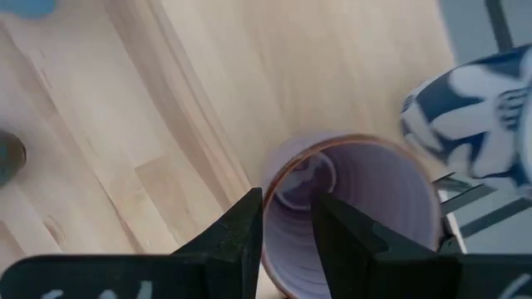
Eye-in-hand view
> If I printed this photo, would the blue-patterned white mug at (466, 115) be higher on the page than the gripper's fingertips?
Yes.
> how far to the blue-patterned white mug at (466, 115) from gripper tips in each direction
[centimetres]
Right: 10 cm / up: 2 cm / forward: 5 cm.
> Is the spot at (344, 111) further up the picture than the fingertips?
Yes.
